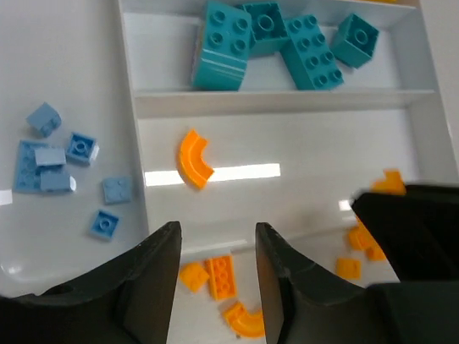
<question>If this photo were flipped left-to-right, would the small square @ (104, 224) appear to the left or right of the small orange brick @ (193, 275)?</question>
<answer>right</answer>
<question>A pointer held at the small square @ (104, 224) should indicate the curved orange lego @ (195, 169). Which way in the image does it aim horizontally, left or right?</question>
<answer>right</answer>
